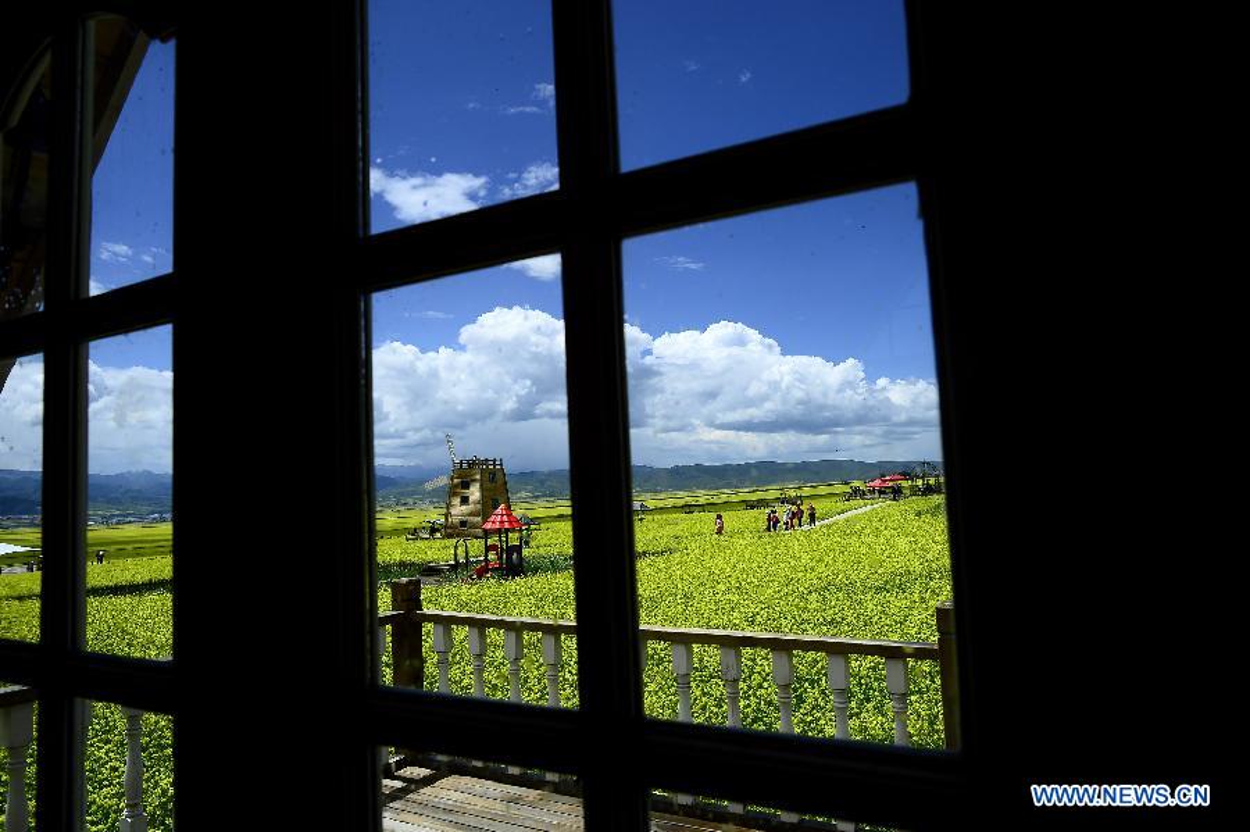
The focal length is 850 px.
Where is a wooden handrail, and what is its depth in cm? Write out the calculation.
Location: (692, 635)
Endpoints: (384, 614), (934, 652)
Apparent span = √((934 − 384)² + (652 − 614)²) = 551 px
Physical span ≈ 264.6 cm
Depth = focal length × physical span ÷ apparent span = 850 × 264.6 ÷ 551 = 408.2 cm
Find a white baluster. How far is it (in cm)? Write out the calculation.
Location: (732, 696)
Endpoints: (729, 647), (738, 813)
Apparent span = √((738 − 729)² + (813 − 647)²) = 166 px
Physical span ≈ 84.6 cm
Depth = focal length × physical span ÷ apparent span = 850 × 84.6 ÷ 166 = 433.2 cm
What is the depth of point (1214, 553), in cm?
203.8
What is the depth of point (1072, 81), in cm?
208.4
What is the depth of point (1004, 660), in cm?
207.9
